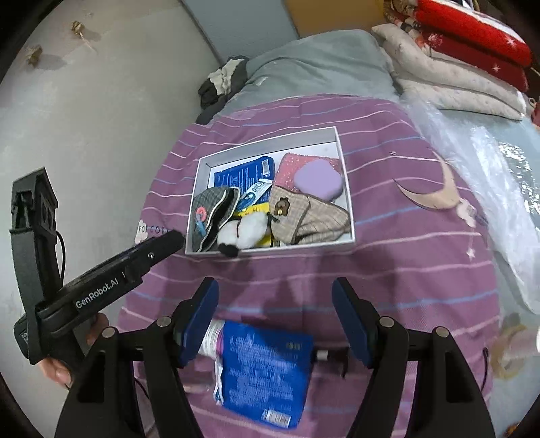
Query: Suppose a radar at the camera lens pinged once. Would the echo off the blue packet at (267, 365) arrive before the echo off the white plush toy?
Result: yes
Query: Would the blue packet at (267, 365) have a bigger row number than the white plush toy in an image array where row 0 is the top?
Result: yes
